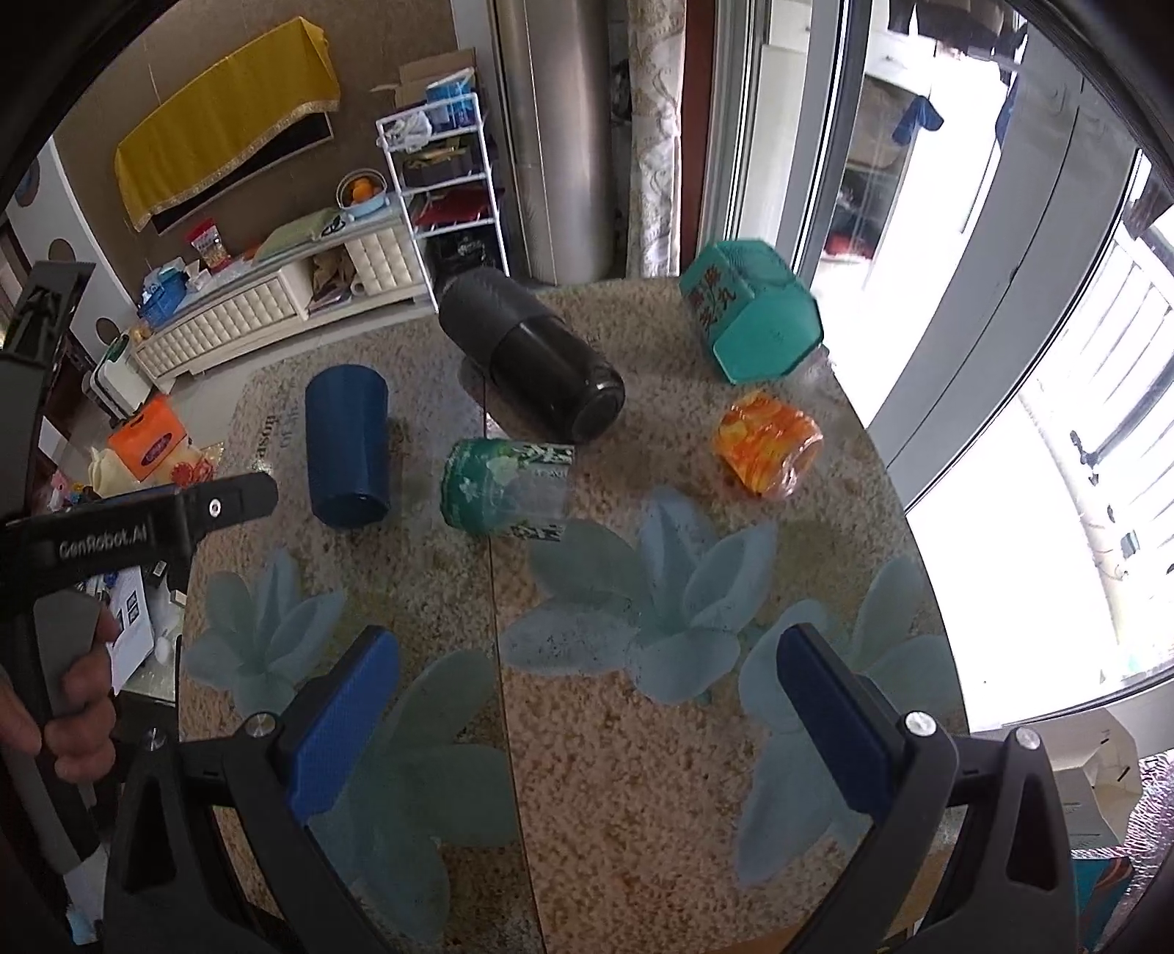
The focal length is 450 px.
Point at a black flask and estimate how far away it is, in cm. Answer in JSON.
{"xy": [548, 372], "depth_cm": 29.8}
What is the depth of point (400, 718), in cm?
24.7
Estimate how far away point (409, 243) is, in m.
1.357
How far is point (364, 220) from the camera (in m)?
1.270
